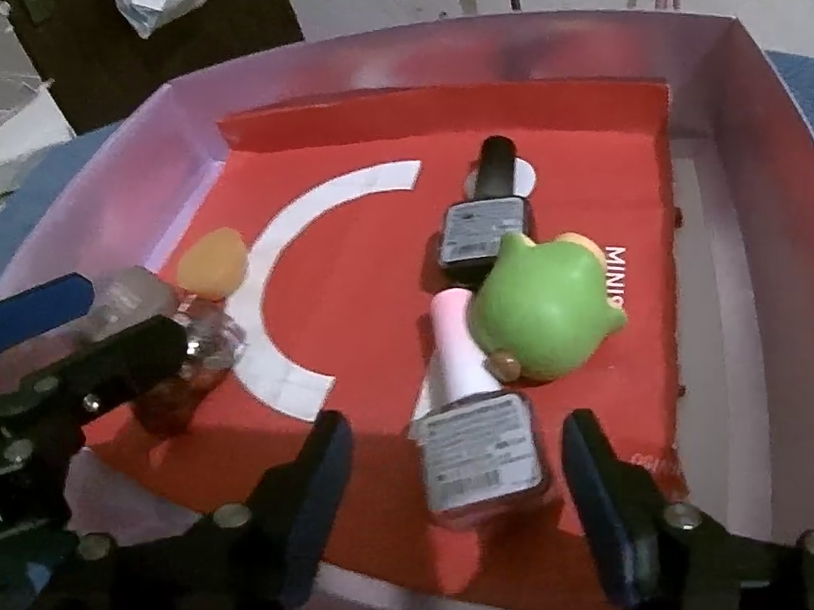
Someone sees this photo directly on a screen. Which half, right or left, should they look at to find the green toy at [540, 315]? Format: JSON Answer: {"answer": "right"}
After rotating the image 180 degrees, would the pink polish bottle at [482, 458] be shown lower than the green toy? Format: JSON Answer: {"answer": "no"}
